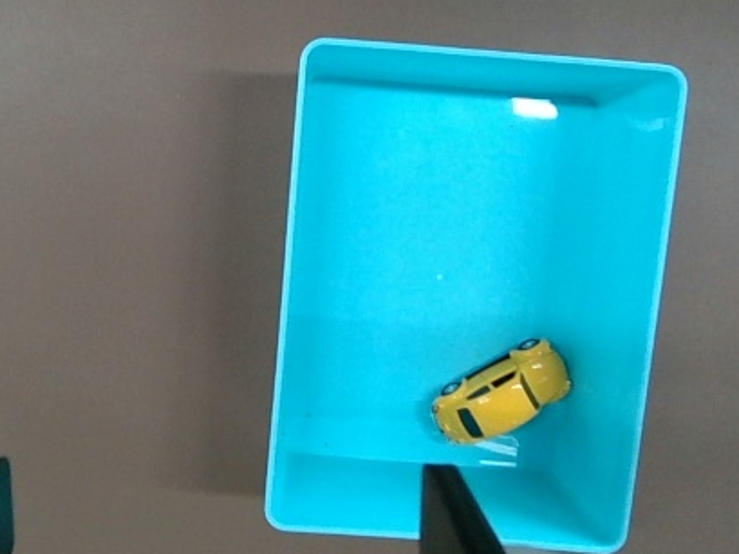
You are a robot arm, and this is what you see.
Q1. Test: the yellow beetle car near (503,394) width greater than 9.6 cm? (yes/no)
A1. no

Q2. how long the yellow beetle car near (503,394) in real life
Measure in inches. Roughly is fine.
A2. 4 in

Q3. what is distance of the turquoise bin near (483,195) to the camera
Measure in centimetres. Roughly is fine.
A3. 54 cm

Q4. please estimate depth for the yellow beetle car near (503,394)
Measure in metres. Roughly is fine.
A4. 0.51 m

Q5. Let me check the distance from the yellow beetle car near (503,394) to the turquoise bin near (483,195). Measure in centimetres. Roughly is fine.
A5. 15 cm

